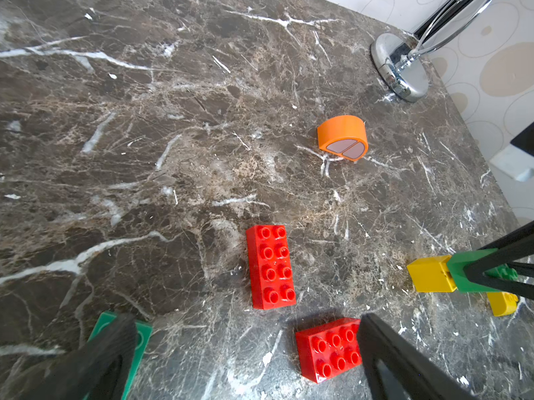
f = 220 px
Q: Can you estimate how wide the longer red brick actually is?
A: Around 3.6 cm across.
Q: What's the z-distance of the longer red brick from the camera?
A: It's about 18.9 cm away.
